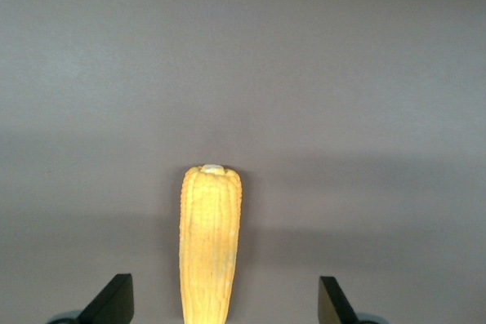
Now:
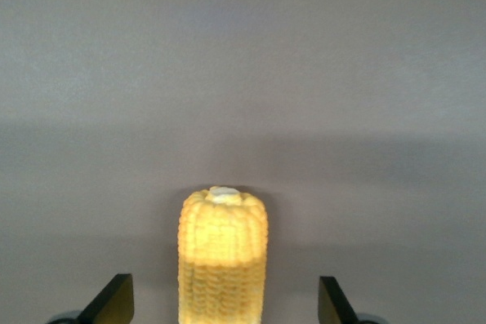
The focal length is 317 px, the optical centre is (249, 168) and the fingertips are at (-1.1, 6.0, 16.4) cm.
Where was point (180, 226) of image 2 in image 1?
[183, 188]
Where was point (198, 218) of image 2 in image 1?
[195, 181]
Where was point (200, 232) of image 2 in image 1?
[196, 191]
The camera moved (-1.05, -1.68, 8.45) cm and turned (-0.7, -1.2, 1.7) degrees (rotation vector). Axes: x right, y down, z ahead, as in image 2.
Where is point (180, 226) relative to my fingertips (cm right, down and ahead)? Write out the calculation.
Same point in image 1: (183, 188)
Lens distortion: small
Without the rotation = (183, 188) rotated by (0.7, 1.2, -1.7) degrees = (191, 186)
Disparity in y = 186 − 226 = -40 px
Pixels from centre = 186 − 168 = 18 px
Depth = (focal length × move down − pixels from centre × move ahead) ÷ disparity = (317 × (-1.68) − 18 × 8.45) ÷ (-40) = (-532.56 − 152.1) ÷ (-40) = -684.66 ÷ (-40) = 17.1 cm
Right of the camera = (x − centre x) × depth ÷ focal length = (180 − 249) × 17.1 ÷ 317 = -3.7 cm
Down from the camera = (y − centre y) × depth ÷ focal length = (226 − 168) × 17.1 ÷ 317 = 3.1 cm
From the fingertips = (right, down, depth) − fingertips = (-3.7, 3.1, 17.1) − (-1.1, 6.0, 16.4) = (-2.6, -2.9, 0.7) cm
Would closing now pinch that exact spot? no
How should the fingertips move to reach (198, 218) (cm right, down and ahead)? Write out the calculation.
Same point in image 1: (195, 181)
Lens distortion: small
Without the rotation = (195, 181) rotated by (0.7, 1.2, -1.7) degrees = (202, 179)
Disparity in y = 179 − 218 = -39 px
Pixels from centre = 179 − 168 = 11 px
Depth = (focal length × move down − pixels from centre × move ahead) ÷ disparity = (317 × (-1.68) − 11 × 8.45) ÷ (-39) = (-532.56 − 92.95) ÷ (-39) = -625.51 ÷ (-39) = 16.0 cm
Right of the camera = (x − centre x) × depth ÷ focal length = (198 − 249) × 16.0 ÷ 317 = -2.6 cm
Down from the camera = (y − centre y) × depth ÷ focal length = (218 − 168) × 16.0 ÷ 317 = 2.5 cm
From the fingertips = (right, down, depth) − fingertips = (-2.6, 2.5, 16.0) − (-1.1, 6.0, 16.4) = (-1.5, -3.5, -0.4) cm
Would closing now pinch that exact spot? no
